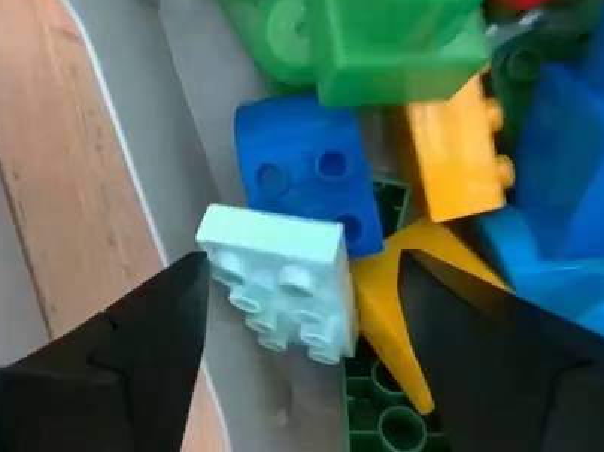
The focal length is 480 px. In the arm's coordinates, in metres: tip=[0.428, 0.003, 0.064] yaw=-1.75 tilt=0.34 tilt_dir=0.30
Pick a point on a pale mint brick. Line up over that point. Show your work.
Pale mint brick: pixel (281, 278)
Where the gripper would land: (302, 269)
Gap right in the image: about -0.005 m
Gap up in the image: about -0.001 m
Image right, in the arm's axes = (cos(yaw), sin(yaw)) = (cos(-1.75), sin(-1.75)) = (-0.178, -0.984)
Image up, in the arm's axes = (-sin(yaw), cos(yaw)) = (0.984, -0.178)
Move = gap right * image right + gap up * image up = -0.005 * (-0.178, -0.984) + (-0.001) * (0.984, -0.178) = (0.000, 0.005) m
Target = tip + move = (0.428, 0.003) + (0.000, 0.005) = (0.428, 0.008) m
Distance to move = sqrt(0.000^2 + 0.005^2) = 0.005 m
Lined up before moving (within 0.02 m)? 0.005 < 0.02, so yes
